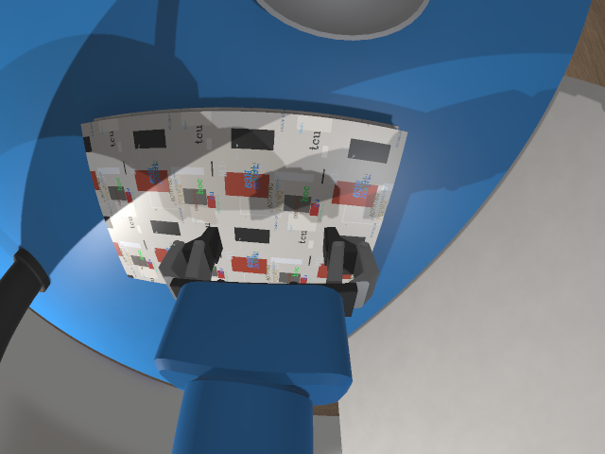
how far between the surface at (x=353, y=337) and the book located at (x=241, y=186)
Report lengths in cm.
roughly 75.3 cm
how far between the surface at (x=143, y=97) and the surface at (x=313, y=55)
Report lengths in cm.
roughly 12.3 cm
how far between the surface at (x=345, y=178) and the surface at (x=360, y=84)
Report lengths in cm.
roughly 6.4 cm
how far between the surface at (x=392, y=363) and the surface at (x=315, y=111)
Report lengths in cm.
roughly 64.2 cm
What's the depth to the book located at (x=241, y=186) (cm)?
The camera is 16.1 cm from the book located at (x=241, y=186).
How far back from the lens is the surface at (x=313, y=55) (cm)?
I'd say 12.8 cm.
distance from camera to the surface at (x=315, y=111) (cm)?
It's about 15.0 cm away.
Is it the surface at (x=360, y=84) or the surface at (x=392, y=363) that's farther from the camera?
That would be the surface at (x=392, y=363).
